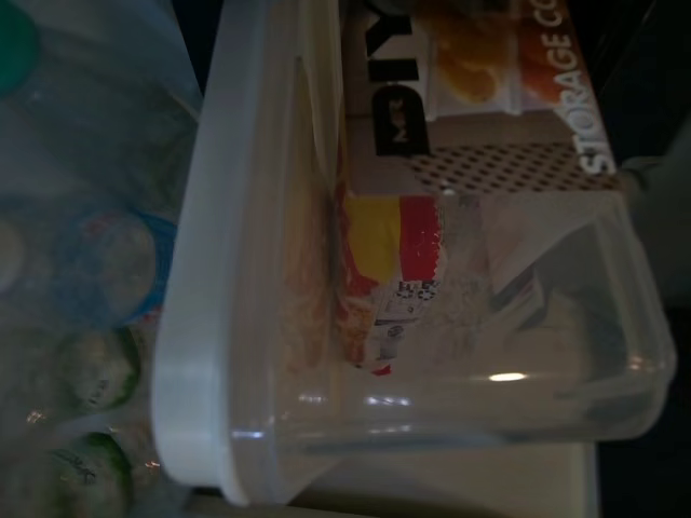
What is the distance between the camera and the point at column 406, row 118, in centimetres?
6.1 centimetres
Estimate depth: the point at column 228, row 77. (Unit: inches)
2.1 inches
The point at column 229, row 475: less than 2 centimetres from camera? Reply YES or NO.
NO
